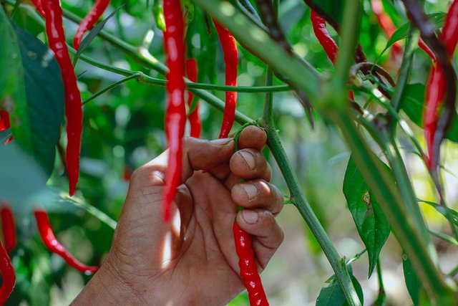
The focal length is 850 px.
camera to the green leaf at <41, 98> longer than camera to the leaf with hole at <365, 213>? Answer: no
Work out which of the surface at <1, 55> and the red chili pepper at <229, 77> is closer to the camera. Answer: surface at <1, 55>
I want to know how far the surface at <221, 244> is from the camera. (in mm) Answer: 852
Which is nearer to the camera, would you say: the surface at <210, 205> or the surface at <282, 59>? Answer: surface at <282, 59>
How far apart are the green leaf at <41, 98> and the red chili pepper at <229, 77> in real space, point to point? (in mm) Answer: 226
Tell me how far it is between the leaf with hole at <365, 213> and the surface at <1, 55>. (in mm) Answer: 288
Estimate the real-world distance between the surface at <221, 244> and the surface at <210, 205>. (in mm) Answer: 46
